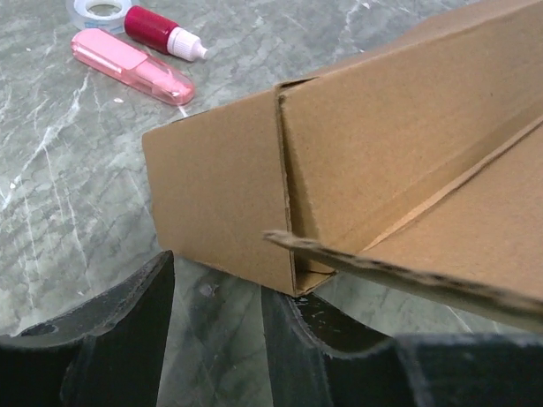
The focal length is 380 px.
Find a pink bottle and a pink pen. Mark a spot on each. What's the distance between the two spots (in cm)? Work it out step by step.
Pink bottle: pixel (152, 30), depth ≈ 24.7 cm
Pink pen: pixel (102, 52), depth ≈ 23.2 cm
Difference in the image plane ≈ 3.4 cm
Depth difference = 24.7 − 23.2 = 1.5 cm
Total distance = √(difference in the image plane² + depth difference²) = √(3.4² + 1.5²) = 3.7 cm
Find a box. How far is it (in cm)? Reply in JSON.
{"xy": [417, 156], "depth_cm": 11.8}
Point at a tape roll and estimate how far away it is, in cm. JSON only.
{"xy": [84, 18], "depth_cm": 26.4}
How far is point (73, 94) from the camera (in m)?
0.227
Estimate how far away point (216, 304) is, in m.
0.167
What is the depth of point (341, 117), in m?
0.100
